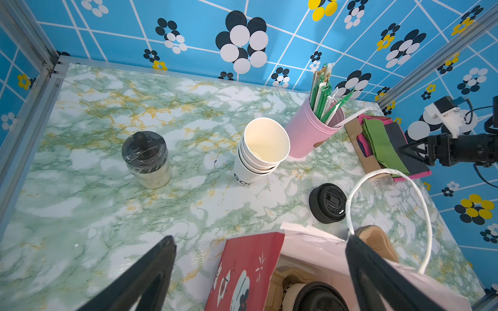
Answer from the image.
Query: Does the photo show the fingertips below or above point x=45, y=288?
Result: above
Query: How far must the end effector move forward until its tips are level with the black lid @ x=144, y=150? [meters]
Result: 0.18
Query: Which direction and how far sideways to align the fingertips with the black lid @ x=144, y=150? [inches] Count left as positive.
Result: 7
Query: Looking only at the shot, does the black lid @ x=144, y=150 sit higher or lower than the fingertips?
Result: higher
